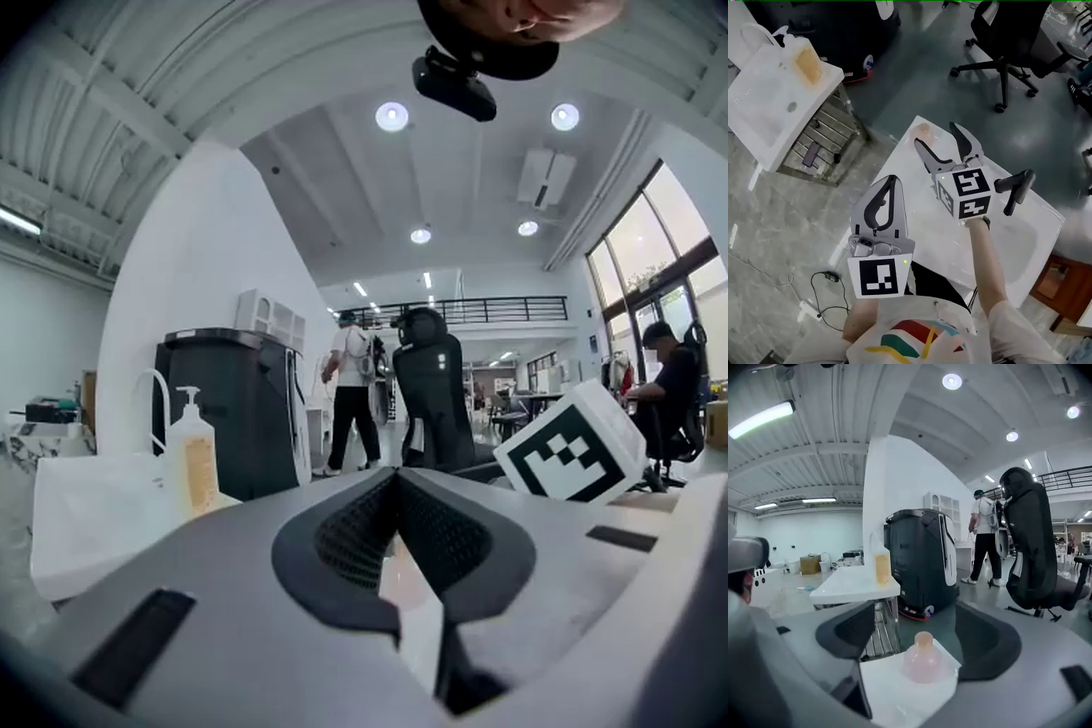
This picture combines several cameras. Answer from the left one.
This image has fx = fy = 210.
the spot at pixel (292, 326) vs the spot at pixel (419, 419) farther	spot at pixel (292, 326)
lens-to-spot at pixel (572, 209) distance (meters)	2.83
depth at the spot at pixel (403, 172) (meters)	3.70
